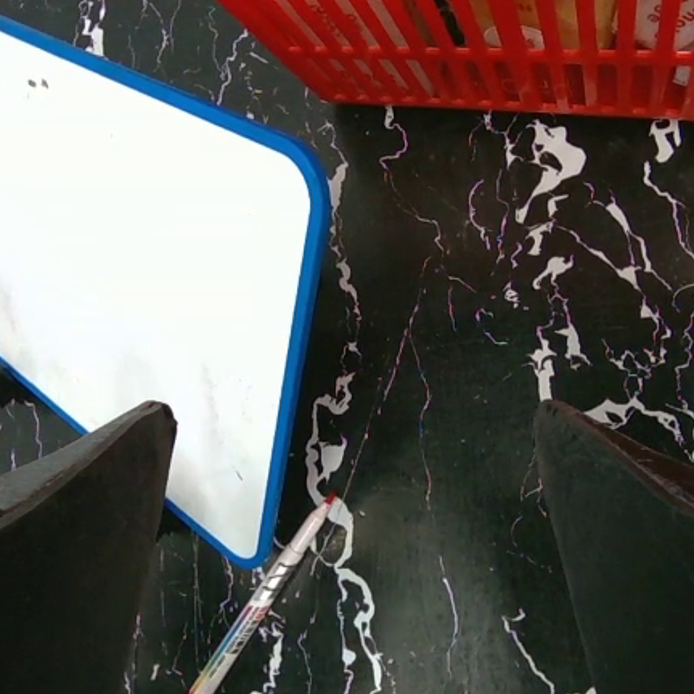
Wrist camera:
- Turning the picture 90 degrees anticlockwise into portrait, which half would hold the whiteboard at pixel <132, 230>, the bottom or top?
- Bottom
- Which way should the wrist camera pan, left or right, to push the whiteboard at pixel <132, 230> out of the image soonest?
- Right
- Seen from the wrist camera, if the gripper carried a box over to the marker at pixel <267, 595>, which way would the gripper move, right or left?
- Left
